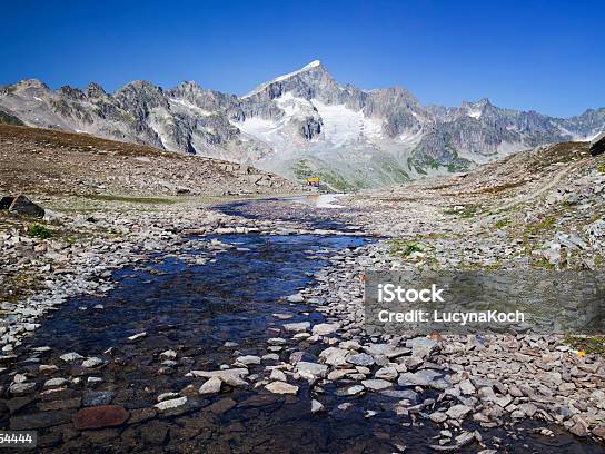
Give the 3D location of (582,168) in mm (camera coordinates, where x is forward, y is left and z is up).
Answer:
(30258, -20402, 4254)

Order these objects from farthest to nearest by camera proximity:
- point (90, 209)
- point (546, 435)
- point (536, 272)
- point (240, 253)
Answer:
point (90, 209), point (240, 253), point (536, 272), point (546, 435)

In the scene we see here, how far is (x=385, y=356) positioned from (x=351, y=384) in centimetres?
154

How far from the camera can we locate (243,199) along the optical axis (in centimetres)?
7516

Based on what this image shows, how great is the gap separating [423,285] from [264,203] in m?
57.4

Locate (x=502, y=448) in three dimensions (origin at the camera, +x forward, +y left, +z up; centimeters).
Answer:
(671, -323, -359)

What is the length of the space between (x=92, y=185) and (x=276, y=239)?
3977 centimetres

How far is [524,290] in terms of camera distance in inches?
537

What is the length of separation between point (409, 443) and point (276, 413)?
2.40 m

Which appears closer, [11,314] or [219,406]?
[219,406]

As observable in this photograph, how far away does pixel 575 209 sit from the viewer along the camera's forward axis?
1951 cm

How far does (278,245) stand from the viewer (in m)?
27.3

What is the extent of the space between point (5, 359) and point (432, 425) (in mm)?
8951

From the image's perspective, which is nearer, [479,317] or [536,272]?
[479,317]

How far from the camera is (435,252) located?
805 inches

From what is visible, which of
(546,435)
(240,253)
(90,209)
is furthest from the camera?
(90,209)

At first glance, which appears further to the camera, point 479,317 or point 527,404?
point 479,317

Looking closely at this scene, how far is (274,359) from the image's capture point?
987cm

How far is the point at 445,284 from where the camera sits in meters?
15.5

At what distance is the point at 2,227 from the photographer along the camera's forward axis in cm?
2037

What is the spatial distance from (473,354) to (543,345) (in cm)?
172

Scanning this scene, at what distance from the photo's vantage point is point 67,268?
16.7 metres

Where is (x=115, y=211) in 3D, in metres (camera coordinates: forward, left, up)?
(37.45, 16.87, 1.35)
